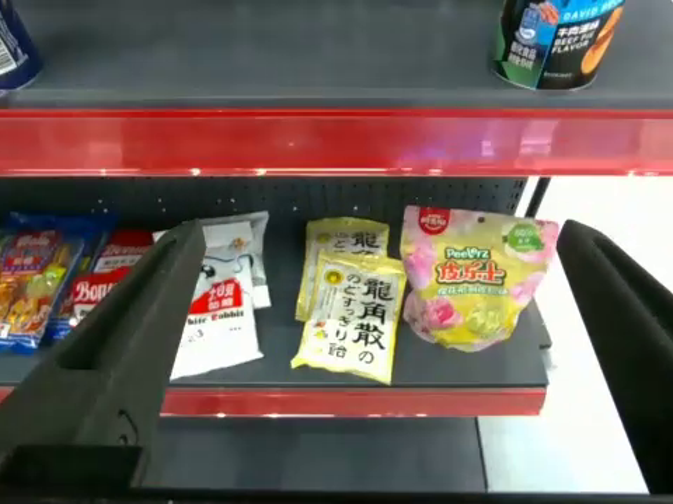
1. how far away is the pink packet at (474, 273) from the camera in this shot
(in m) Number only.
0.543
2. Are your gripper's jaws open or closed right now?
The gripper is open.
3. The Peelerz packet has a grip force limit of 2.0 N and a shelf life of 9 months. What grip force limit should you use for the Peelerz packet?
2.0 N
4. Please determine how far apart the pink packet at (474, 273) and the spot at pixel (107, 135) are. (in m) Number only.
0.416
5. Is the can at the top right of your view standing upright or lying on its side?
Standing upright
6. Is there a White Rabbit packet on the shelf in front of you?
Yes, there is.
